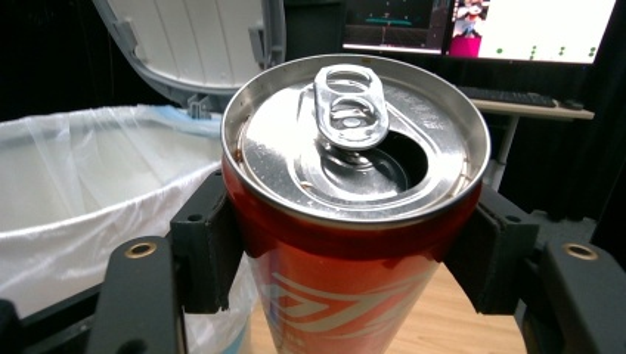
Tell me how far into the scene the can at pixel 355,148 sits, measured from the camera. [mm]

74mm.

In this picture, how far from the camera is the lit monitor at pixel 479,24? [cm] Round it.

154cm.

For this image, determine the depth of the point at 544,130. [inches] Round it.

66in.

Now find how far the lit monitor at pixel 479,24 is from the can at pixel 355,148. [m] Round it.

1.82m.

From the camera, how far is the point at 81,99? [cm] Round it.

134cm.

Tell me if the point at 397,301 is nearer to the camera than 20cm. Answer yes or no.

Yes.

